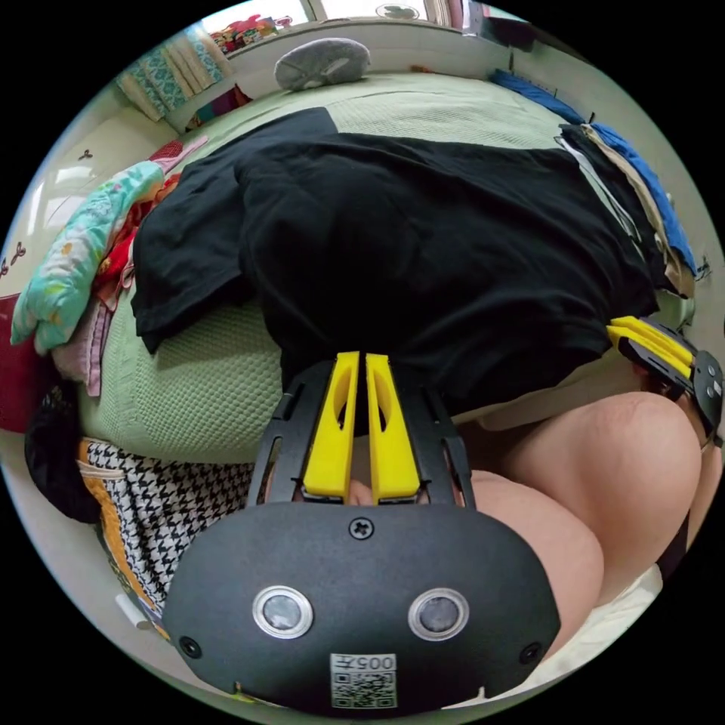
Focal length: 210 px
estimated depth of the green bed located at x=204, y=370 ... 20.6 cm
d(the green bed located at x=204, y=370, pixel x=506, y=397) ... 34.2 cm
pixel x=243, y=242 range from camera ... 14.3 cm
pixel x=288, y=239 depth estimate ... 14.0 cm
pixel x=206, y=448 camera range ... 22.3 cm
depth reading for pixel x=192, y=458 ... 24.3 cm
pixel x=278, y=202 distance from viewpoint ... 13.9 cm
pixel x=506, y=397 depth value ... 19.6 cm
